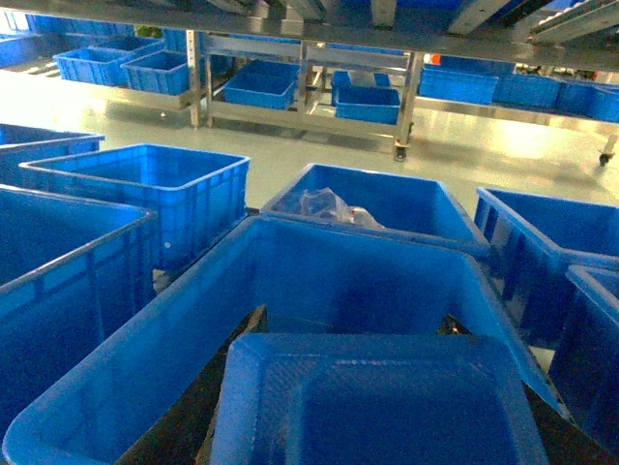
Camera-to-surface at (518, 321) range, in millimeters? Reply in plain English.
The camera is 662 millimeters from the surface at (518, 321).
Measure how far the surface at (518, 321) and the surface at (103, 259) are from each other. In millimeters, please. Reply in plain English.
637 millimeters or so.
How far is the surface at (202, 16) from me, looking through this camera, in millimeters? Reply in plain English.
Somewhere near 859 millimeters.
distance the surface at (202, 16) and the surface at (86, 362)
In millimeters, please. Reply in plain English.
The distance is about 843 millimeters.
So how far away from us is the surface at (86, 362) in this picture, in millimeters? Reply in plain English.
Around 254 millimeters.
